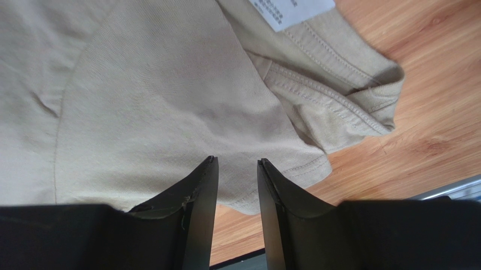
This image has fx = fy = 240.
Q: What's the along-axis gap between the gripper tips and the white label @ (294, 14)? (in cm)
A: Roughly 3.8 cm
Q: Is the cloth @ (158, 95) less than 11 cm from where the fingers end?
A: Yes
Q: Would the gripper have to move left or right to meet the white label @ (294, 14)?
A: Right
